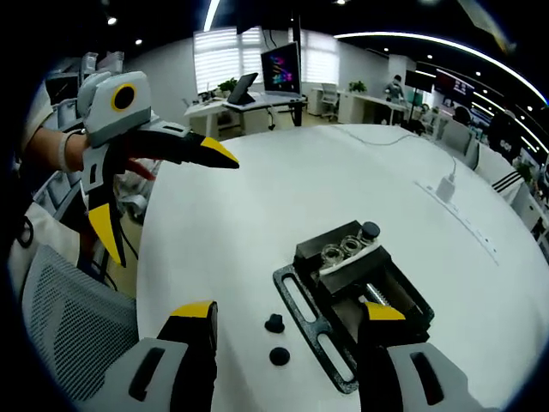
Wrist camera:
depth at the spot at pixel x=350, y=173 ... 36.6 centimeters
estimated depth of the spot at pixel x=192, y=188 ... 33.8 centimeters
the spot at pixel x=268, y=273 camera distance ... 20.0 centimeters
depth of the spot at pixel x=251, y=131 ... 293.3 centimeters
the spot at pixel x=426, y=198 depth value ... 30.5 centimeters
the spot at pixel x=243, y=64 camera range ... 294.2 centimeters
point-to-point distance the spot at pixel x=243, y=64–the spot at pixel x=192, y=188 ... 433.9 centimeters
